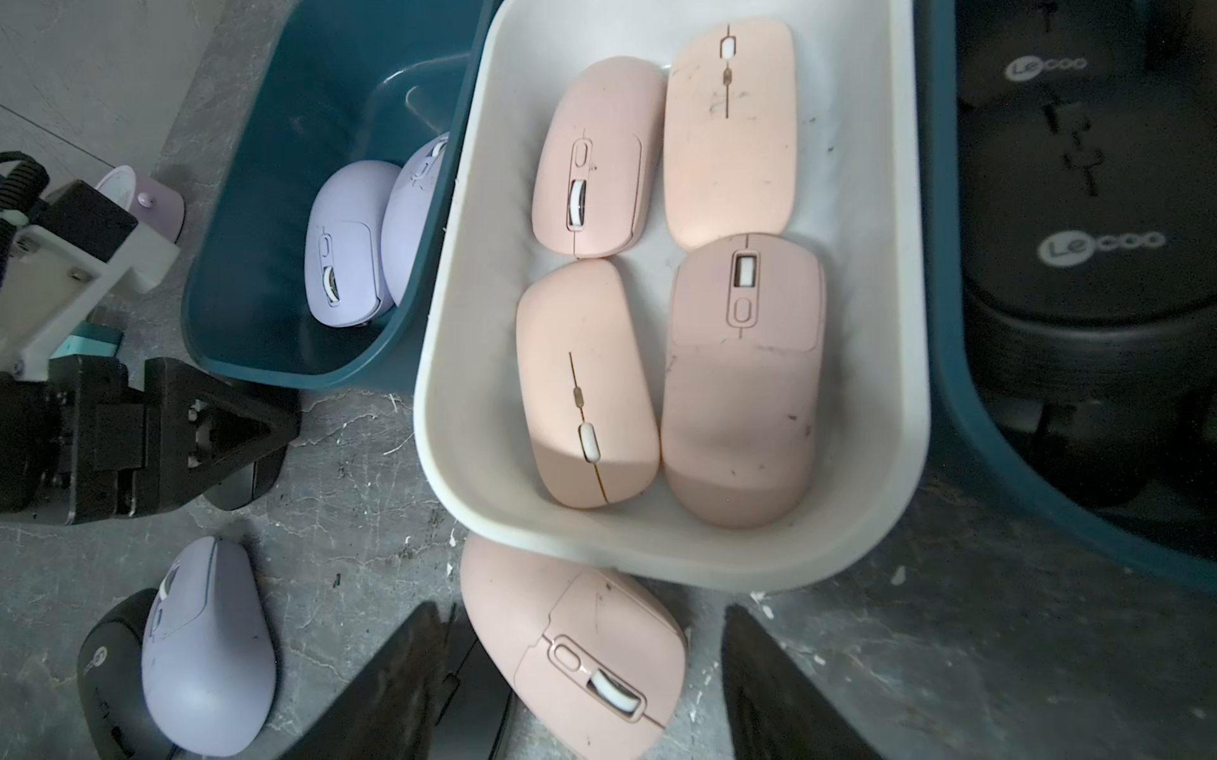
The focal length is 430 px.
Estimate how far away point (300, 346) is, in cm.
27.7
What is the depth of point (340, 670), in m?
0.222
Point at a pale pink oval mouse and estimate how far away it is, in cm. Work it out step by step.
Pixel: (745, 334)
Edges: (730, 527), (754, 234)
Span in the image = sqrt((754 - 730)^2 + (527 - 234)^2) = 294 px
True span ≈ 10.3 cm
Distance from the camera = focal length * true span / span in the image = 430 * 10.3 / 294 = 15.1 cm
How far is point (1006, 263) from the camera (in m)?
0.114
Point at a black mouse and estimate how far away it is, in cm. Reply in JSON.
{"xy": [124, 732], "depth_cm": 23.3}
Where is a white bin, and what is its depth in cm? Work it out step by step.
Pixel: (639, 550)
Edges: (435, 295), (923, 295)
Span in the image = 923 - 435 = 488 px
True span ≈ 15.9 cm
Distance from the camera = focal length * true span / span in the image = 430 * 15.9 / 488 = 14.0 cm
